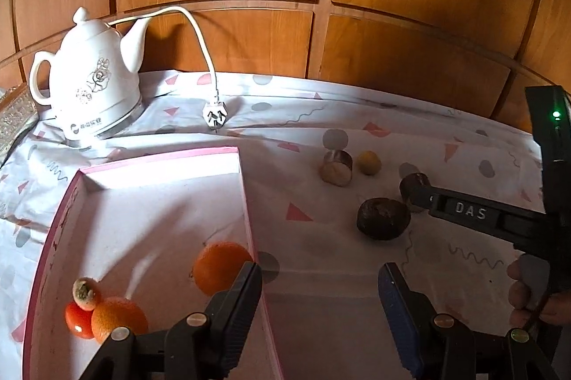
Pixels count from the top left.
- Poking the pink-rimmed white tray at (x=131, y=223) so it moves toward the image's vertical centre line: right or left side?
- left
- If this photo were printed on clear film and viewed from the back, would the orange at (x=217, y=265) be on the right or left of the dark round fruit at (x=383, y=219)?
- right
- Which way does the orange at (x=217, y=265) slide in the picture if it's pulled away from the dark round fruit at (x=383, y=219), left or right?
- left
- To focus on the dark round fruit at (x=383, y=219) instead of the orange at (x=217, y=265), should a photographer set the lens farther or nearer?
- farther
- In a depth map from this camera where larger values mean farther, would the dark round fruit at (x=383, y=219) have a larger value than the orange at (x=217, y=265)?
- yes
